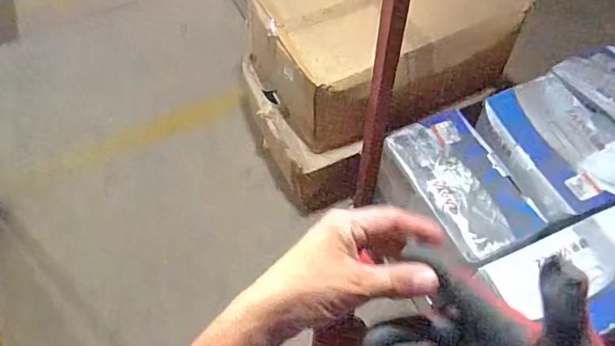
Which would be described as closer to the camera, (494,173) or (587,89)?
(494,173)

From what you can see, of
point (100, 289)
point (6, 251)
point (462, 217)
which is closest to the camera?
point (462, 217)

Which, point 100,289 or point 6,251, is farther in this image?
point 100,289

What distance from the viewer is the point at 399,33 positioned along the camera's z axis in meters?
1.056

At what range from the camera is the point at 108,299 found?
68.88 inches

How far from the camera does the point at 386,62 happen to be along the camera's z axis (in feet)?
3.600

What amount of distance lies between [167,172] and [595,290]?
144.7cm

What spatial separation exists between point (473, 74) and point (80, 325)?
1.458 m

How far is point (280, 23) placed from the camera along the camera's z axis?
1.366 meters

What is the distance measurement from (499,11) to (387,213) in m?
1.130

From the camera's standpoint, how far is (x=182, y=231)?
6.233 feet

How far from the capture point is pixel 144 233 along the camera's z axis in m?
1.877

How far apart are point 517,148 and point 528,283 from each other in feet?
1.278

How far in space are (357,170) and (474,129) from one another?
0.346 m

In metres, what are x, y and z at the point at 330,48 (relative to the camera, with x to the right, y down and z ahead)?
(0.066, -0.352, 1.444)

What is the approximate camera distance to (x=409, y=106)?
1.354 metres

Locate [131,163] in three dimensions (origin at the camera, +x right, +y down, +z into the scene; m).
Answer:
(-0.669, -0.035, 1.952)

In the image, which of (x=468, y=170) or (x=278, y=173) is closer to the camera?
(x=468, y=170)

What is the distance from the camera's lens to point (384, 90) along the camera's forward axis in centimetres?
116.5

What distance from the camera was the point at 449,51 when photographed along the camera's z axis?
1303 millimetres

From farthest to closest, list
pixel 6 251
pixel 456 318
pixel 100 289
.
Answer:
1. pixel 100 289
2. pixel 6 251
3. pixel 456 318

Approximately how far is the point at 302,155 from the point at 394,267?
1.091 metres

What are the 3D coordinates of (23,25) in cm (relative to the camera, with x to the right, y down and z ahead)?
(-136.6, -70.7, 246.2)
